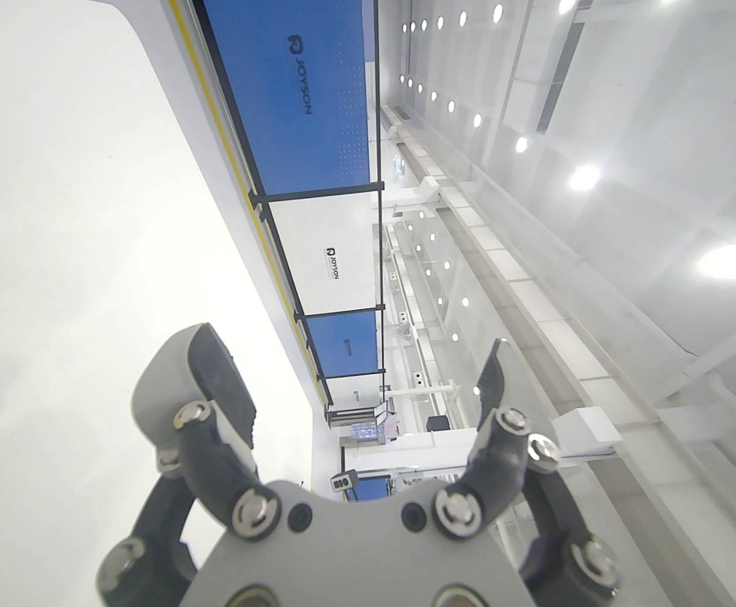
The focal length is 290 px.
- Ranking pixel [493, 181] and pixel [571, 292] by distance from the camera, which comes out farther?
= pixel [493, 181]
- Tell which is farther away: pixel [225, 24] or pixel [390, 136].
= pixel [390, 136]
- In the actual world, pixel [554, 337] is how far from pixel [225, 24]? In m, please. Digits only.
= 4.04
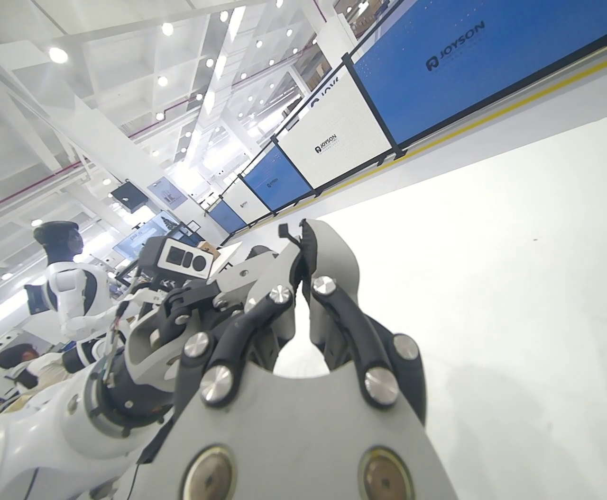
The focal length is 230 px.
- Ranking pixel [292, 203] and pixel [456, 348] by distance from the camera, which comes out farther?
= pixel [292, 203]
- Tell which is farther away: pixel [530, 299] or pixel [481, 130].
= pixel [481, 130]
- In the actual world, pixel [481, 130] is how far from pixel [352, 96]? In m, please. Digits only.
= 1.17
